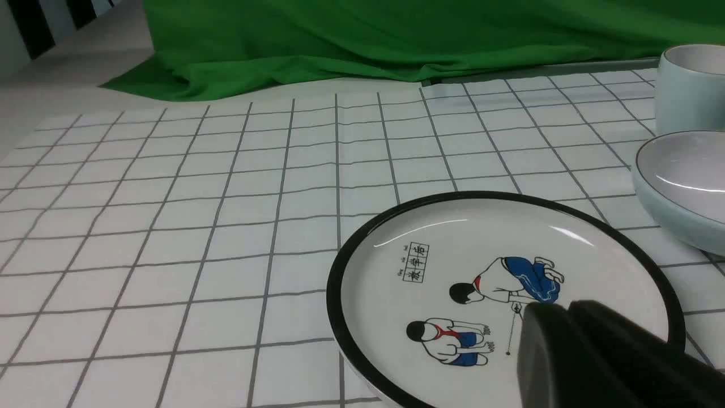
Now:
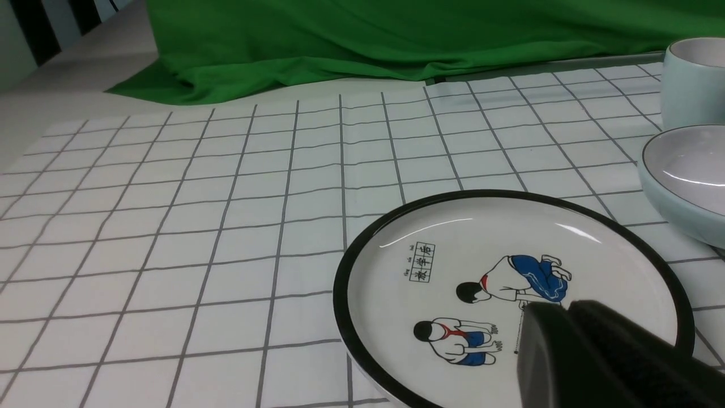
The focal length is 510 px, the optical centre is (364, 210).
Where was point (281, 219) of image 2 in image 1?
[275, 217]
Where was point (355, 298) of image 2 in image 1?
[349, 298]
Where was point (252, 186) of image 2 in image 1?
[246, 183]
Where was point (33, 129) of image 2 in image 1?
[26, 123]
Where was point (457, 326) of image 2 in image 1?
[450, 327]
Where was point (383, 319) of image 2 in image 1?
[376, 319]
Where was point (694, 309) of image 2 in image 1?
[685, 313]
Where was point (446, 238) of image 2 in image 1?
[440, 238]
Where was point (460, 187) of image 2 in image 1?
[454, 188]
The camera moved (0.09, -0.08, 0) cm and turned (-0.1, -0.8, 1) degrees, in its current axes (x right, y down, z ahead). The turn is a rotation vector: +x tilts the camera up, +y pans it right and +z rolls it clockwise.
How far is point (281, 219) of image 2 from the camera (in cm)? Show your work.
Match in image 1: (275, 217)
Lens distortion: small
With the camera's turn undone = (275, 217) rotated by (0.1, 0.8, -1) degrees = (282, 218)
Disparity in x = 282 - 281 = 1 px, too small to triangulate
Depth by eye ≈ 39.2 cm
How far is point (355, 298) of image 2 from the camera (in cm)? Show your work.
Match in image 1: (349, 298)
Lens distortion: small
With the camera's turn undone = (349, 298) rotated by (0.1, 0.8, -1) degrees = (358, 297)
Disparity in x = 358 - 355 = 3 px, too small to triangulate
Depth by eye ≈ 29.6 cm
